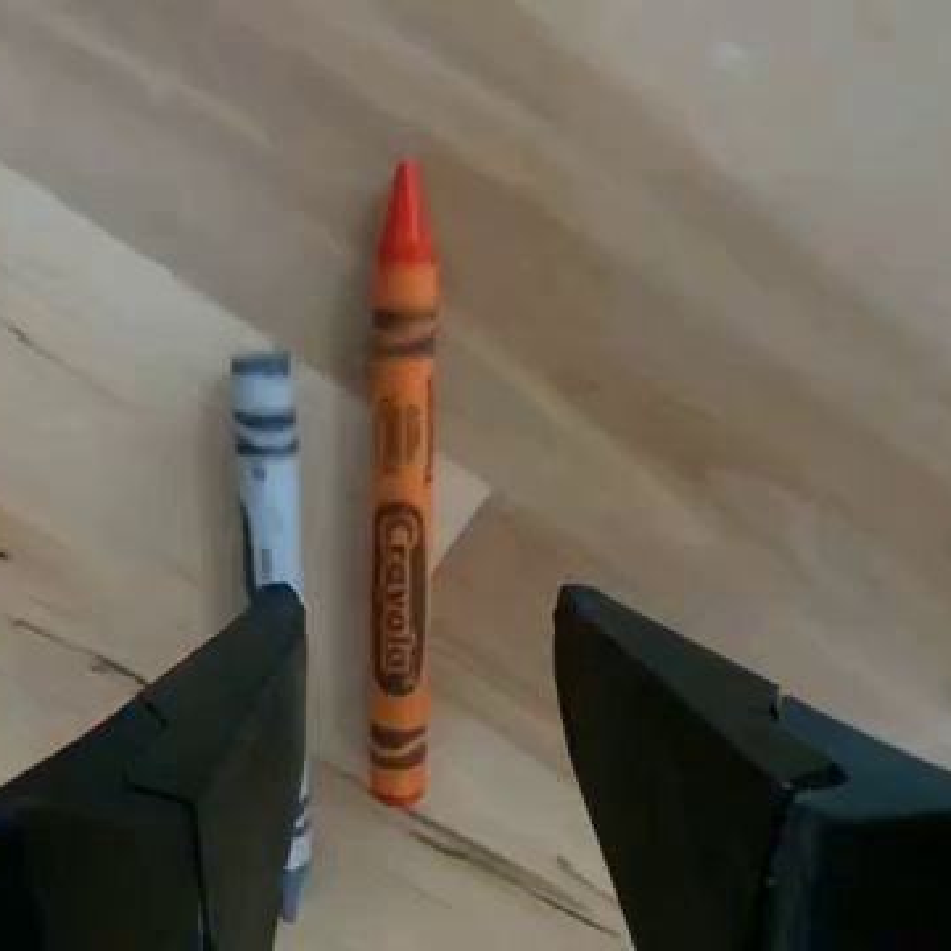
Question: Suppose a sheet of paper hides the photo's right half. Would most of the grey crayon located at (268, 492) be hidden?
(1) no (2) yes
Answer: (1) no

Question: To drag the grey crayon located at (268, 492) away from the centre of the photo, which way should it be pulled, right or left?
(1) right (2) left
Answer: (2) left

